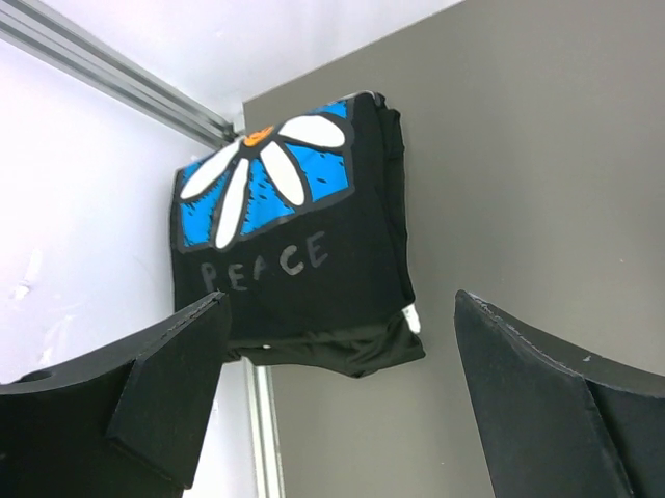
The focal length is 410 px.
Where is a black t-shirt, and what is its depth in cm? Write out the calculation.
Position in the image: (289, 223)
Edges: (278, 125), (300, 334)
Span in the image = sqrt((300 - 278)^2 + (334 - 125)^2) = 210 px
Physical span ≈ 18.5 cm
Depth = focal length * physical span / span in the image = 410 * 18.5 / 210 = 36.1 cm
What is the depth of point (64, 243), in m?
0.33
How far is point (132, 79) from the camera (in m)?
0.40
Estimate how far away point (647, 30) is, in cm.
31.2
